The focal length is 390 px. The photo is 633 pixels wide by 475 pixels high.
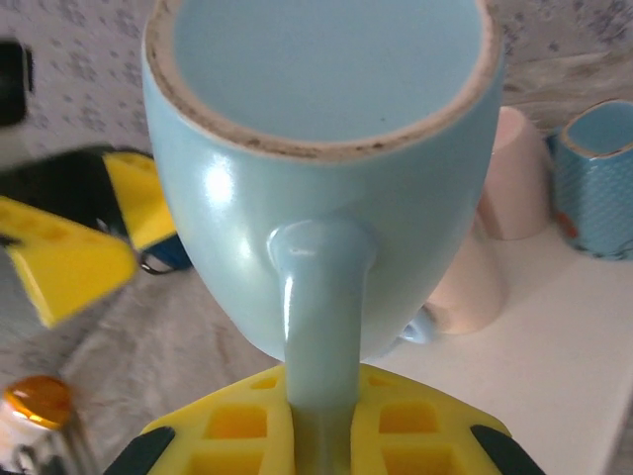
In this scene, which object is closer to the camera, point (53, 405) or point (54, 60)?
point (53, 405)

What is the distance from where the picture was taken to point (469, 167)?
0.07 m

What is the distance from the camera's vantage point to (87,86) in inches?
26.41

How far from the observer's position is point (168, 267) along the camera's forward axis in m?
0.68

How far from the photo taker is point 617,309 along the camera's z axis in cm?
28.1

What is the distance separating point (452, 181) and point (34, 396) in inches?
28.22

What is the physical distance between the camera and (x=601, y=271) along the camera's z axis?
30.1 cm

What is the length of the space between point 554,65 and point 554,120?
97 mm

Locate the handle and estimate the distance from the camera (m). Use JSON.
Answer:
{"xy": [321, 327], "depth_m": 0.062}

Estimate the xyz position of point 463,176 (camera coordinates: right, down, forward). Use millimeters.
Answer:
(25, -10, 66)

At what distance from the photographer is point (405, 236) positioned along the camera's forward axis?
0.216ft

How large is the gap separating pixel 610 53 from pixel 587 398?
15.13 inches

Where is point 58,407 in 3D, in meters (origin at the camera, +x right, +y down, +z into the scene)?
(-0.395, 0.258, 0.582)

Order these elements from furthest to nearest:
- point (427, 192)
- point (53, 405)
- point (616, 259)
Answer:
point (53, 405), point (616, 259), point (427, 192)

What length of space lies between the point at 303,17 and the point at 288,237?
1.58 inches

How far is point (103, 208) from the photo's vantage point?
0.745 feet

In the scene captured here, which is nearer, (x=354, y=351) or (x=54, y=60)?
(x=354, y=351)

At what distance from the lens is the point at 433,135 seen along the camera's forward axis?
0.187ft
